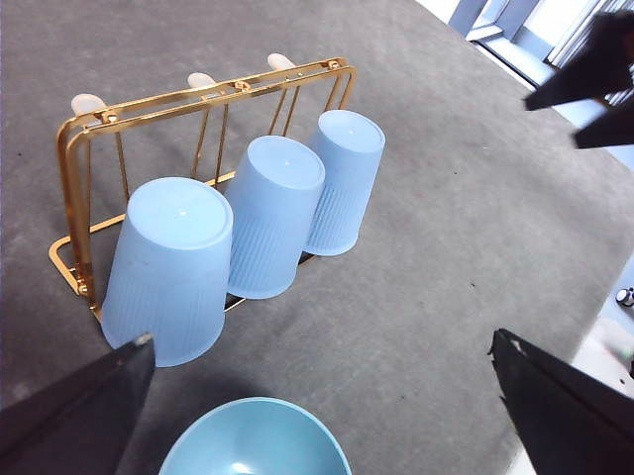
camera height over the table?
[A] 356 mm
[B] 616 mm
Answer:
A
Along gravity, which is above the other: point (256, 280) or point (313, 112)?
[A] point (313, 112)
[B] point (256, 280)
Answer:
B
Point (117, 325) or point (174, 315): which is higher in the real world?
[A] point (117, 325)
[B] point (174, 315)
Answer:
B
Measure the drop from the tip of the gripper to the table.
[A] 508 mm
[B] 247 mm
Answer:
B
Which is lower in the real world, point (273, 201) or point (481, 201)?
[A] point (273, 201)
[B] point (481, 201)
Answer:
B
